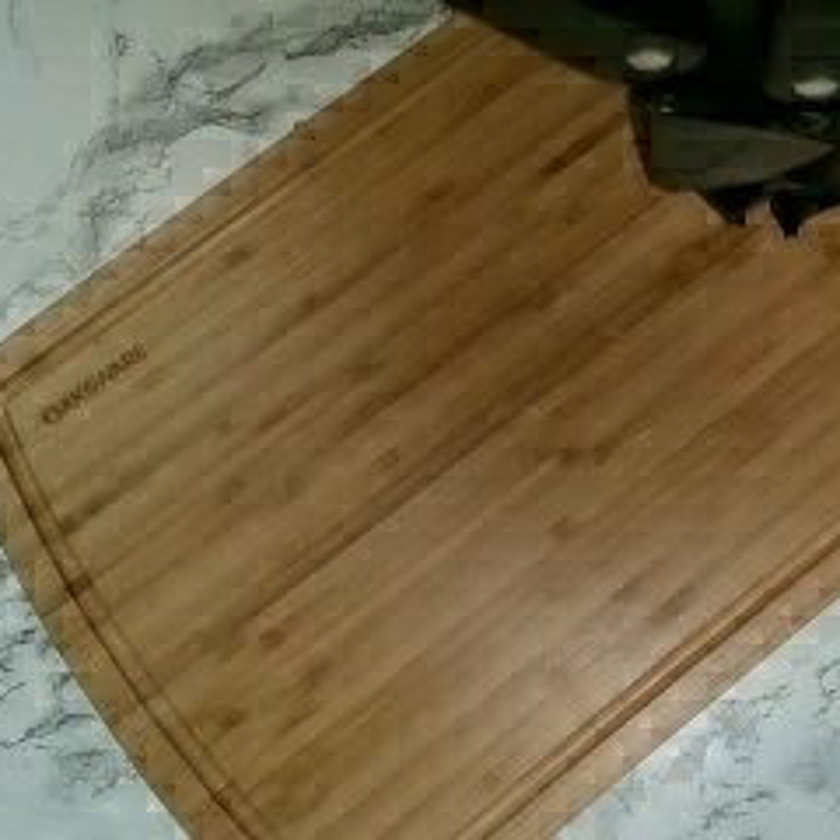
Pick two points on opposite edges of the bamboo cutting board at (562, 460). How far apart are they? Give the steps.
True size ≈ 29.5 cm
Edge pixels: (313, 119), (726, 684)
Size in pixels = √((726 − 313)² + (684 − 119)²) = 700 px
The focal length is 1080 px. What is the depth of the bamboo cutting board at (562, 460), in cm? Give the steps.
Depth = focal length × true size ÷ size in pixels = 1080 × 29.5 ÷ 700 = 45.5 cm
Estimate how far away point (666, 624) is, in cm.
42.5
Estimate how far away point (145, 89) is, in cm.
49.4
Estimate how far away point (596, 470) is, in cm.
43.5
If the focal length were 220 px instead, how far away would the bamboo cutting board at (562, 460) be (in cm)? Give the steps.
Depth = focal length × true size ÷ size in pixels = 220 × 29.5 ÷ 700 = 9.3 cm
